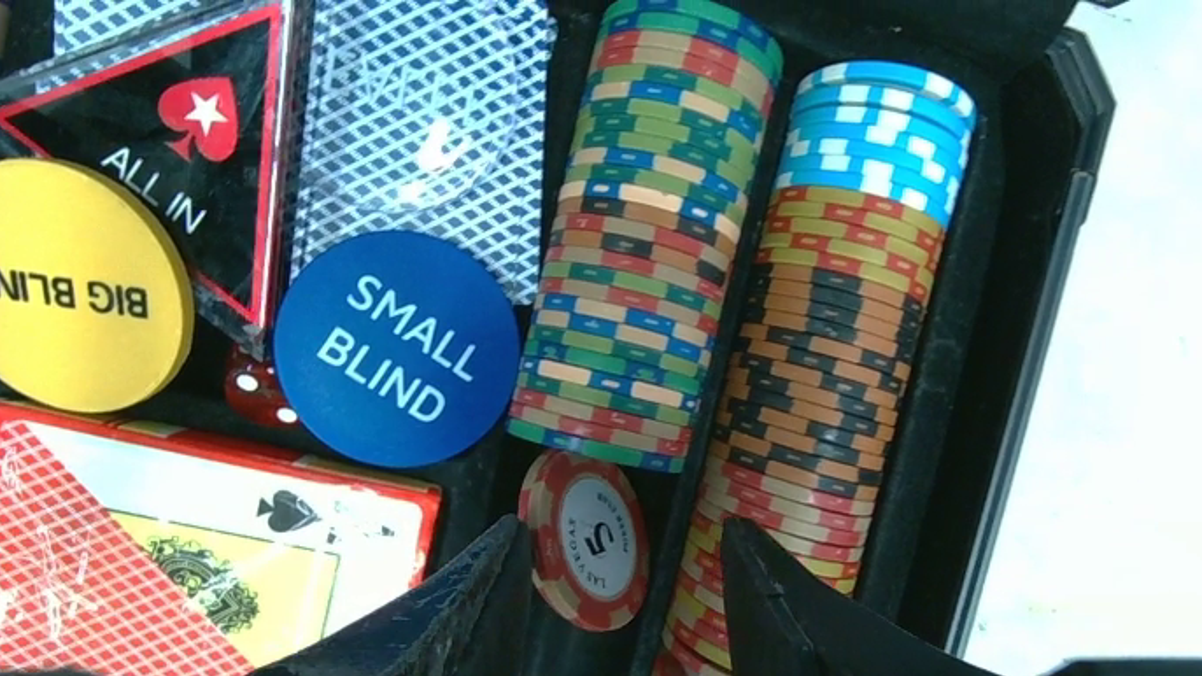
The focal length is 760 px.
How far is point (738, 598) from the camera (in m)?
0.13
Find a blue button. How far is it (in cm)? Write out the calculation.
Pixel: (395, 331)
Edge pixels: (275, 349), (517, 349)
Apparent span = 517 - 275 = 242 px
True span ~ 4.8 cm
Distance = focal length * true span / apparent span = 760 * 4.8 / 242 = 15.1 cm
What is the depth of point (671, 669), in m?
0.17
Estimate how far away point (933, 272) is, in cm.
16.4
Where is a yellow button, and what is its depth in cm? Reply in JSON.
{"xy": [58, 270], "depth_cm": 13.9}
